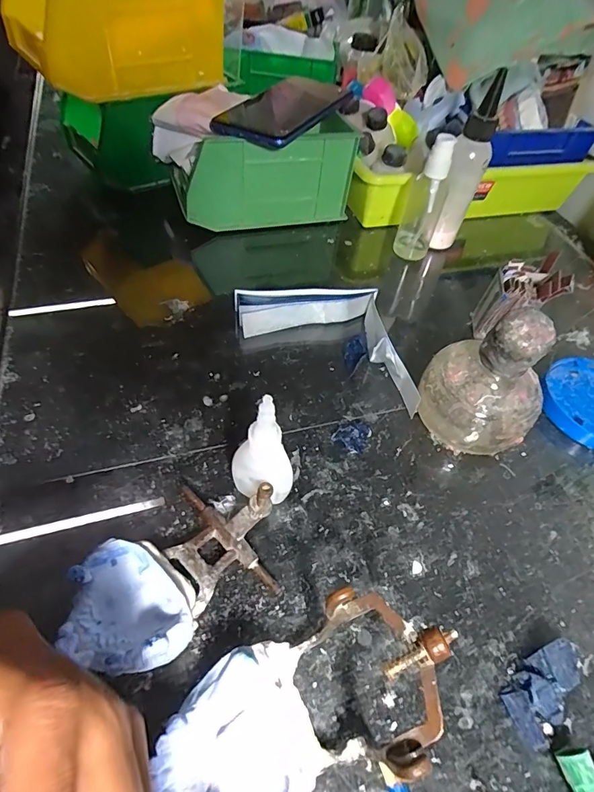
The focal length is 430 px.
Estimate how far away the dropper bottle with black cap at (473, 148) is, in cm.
38.9
